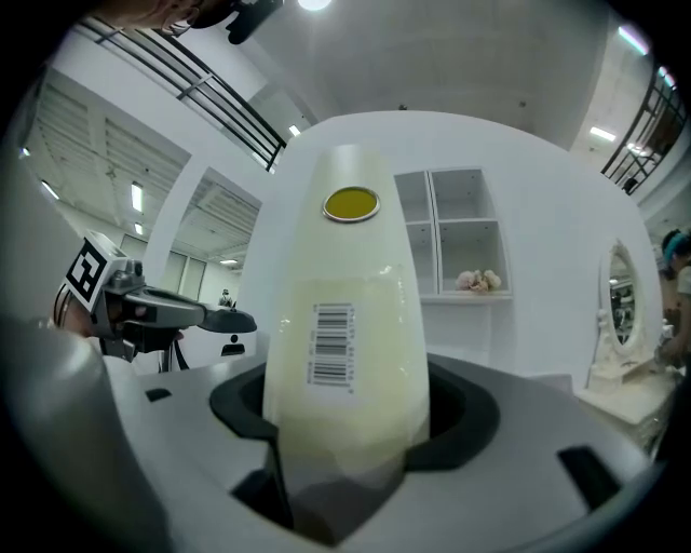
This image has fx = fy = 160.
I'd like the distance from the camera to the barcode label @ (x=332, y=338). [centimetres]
Looks like 6.3 centimetres.
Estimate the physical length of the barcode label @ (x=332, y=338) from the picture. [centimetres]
3.3 centimetres, roughly.
